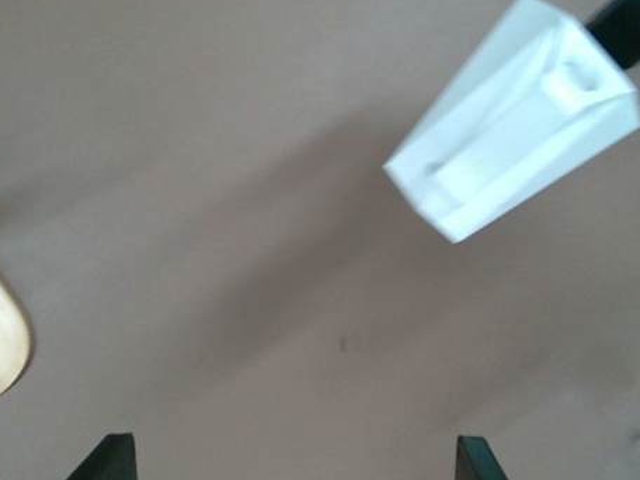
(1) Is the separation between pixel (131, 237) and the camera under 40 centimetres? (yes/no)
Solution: no
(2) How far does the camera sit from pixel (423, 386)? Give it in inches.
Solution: Pixel (423, 386) sits about 27.2 inches away.
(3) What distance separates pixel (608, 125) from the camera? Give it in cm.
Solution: Estimated at 28.3 centimetres.
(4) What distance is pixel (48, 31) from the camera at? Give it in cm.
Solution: The camera is 59.8 centimetres from pixel (48, 31).
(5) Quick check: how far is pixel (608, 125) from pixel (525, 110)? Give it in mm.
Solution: Approximately 43 millimetres.
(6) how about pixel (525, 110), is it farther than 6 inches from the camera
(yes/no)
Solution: yes
